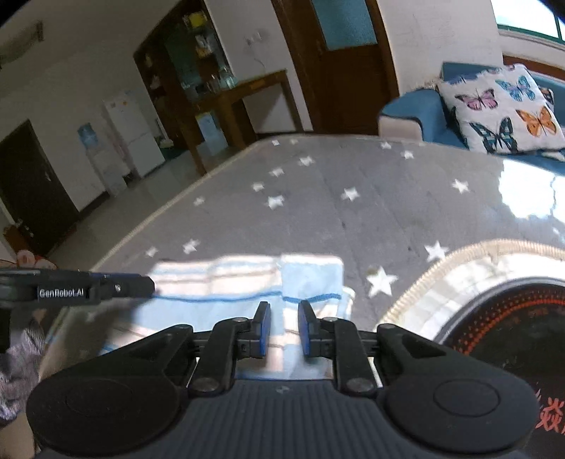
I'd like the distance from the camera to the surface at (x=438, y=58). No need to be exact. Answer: It's about 1.11 m away.
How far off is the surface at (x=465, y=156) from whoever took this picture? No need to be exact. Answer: That's 0.30 m.
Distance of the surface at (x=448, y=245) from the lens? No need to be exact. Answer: I'd estimate 0.20 m.
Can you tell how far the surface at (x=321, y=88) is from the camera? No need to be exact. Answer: Somewhere near 1.98 m.
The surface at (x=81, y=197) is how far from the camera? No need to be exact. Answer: The camera is 3.23 m from the surface at (x=81, y=197).
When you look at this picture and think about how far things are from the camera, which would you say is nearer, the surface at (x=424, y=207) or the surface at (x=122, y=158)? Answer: The closer one is the surface at (x=424, y=207).
